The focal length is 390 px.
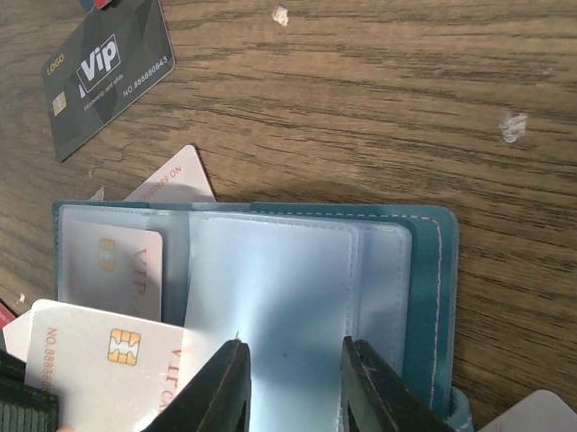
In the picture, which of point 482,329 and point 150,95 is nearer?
point 482,329

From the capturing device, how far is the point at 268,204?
0.381ft

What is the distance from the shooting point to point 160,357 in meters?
0.116

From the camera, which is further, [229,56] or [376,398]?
[229,56]

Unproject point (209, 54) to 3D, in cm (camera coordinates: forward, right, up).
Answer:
(13.7, -2.7, 5.6)

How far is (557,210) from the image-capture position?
0.082 meters

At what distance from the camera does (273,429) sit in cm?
10.2

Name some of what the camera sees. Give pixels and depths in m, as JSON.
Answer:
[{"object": "dark VIP card", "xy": [108, 68], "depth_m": 0.167}]

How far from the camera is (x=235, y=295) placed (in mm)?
109

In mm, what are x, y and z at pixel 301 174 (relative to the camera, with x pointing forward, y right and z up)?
(116, 4, 12)

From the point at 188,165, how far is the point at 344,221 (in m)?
0.068

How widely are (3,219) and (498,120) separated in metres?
0.242

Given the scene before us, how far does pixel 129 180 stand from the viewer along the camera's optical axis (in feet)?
0.517

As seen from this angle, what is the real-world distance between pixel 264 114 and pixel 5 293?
0.187m

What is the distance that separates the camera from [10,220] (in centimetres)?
21.0

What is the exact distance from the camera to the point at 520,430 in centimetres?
8.4

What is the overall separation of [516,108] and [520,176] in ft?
0.050

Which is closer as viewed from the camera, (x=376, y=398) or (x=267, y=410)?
(x=376, y=398)
